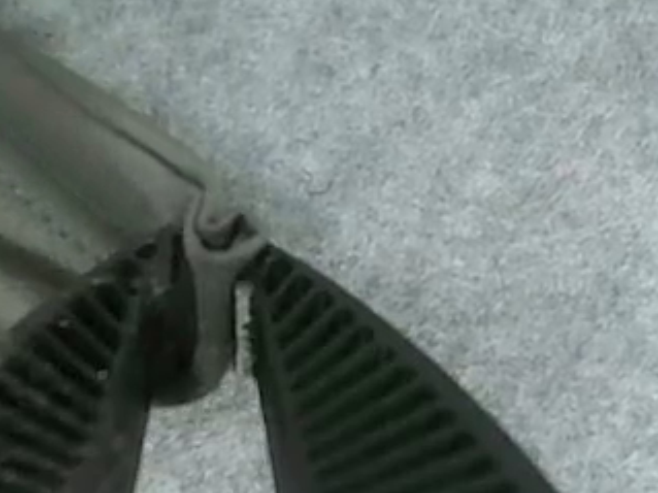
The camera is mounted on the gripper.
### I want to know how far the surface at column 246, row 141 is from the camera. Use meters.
about 0.180 meters

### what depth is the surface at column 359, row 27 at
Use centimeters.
about 17.6 centimeters

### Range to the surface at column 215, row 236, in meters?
about 0.138 meters

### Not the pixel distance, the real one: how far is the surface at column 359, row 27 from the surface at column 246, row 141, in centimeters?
about 3.1 centimeters

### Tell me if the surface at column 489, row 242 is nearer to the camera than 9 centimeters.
no

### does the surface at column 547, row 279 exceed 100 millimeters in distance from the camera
yes

